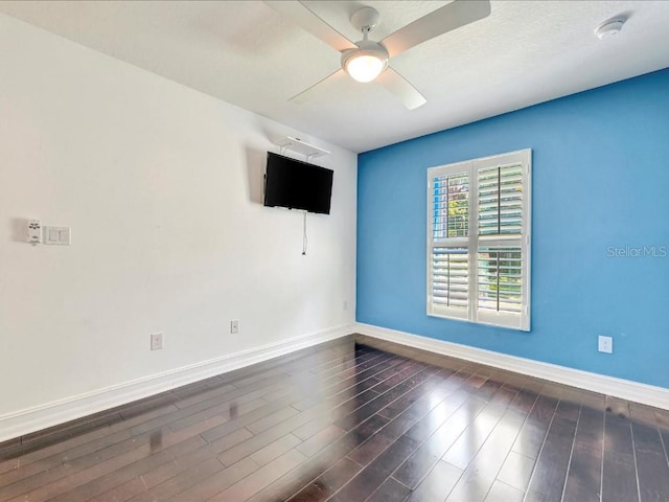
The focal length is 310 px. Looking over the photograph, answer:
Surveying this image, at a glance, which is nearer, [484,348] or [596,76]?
[596,76]

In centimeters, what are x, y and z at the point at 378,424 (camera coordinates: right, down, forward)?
(29, 114, 207)

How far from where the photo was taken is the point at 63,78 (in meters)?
2.08

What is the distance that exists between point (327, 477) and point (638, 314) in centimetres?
262

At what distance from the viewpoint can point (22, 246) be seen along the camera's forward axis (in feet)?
6.40

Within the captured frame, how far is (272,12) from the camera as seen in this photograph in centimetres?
182

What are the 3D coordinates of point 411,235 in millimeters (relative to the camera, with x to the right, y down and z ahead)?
(940, -185, 3842)

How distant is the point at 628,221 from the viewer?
2482mm

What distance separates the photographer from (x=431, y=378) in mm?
2822

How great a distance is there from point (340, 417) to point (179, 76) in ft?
9.40

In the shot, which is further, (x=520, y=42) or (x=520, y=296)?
(x=520, y=296)

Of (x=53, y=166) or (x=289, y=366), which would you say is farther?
(x=289, y=366)

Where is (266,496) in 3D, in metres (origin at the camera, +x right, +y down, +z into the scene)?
(-0.32, 1.14, 1.46)

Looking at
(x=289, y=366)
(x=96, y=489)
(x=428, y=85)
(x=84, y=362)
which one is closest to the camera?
(x=96, y=489)

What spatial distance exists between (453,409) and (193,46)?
3125 millimetres

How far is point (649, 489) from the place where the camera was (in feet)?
5.03

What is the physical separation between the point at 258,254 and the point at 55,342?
5.46 ft

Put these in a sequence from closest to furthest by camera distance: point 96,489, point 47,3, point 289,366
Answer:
point 96,489, point 47,3, point 289,366

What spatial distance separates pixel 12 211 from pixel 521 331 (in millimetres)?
4019

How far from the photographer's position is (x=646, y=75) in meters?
2.42

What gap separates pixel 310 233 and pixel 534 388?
2.63m

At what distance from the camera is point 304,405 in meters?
2.32

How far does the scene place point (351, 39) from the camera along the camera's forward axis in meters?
2.06
